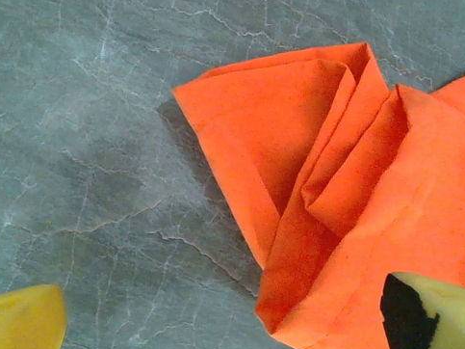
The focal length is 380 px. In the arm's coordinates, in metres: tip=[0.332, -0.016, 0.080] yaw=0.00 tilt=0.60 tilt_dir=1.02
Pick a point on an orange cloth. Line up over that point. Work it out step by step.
Orange cloth: at (352, 180)
Spot straight below the gripper: (168, 244)
Error right in the image ~ 0.067 m
Error up in the image ~ 0.025 m
Image right, in the arm's axes = (cos(yaw), sin(yaw)) = (cos(0.00), sin(0.00)) = (1.000, 0.000)
Image up, in the arm's axes = (-sin(yaw), cos(yaw)) = (0.000, 1.000)
Move = error right * image right + error up * image up = 0.067 * (1.000, 0.000) + 0.025 * (0.000, 1.000) = (0.067, 0.025) m
Target = tip + move = (0.332, -0.016) + (0.067, 0.025) = (0.399, 0.009) m
Length of the move = sqrt(0.067**2 + 0.025**2) = 0.072 m
Lined up already (within 0.02 m)? 0.072 >= 0.02, so no
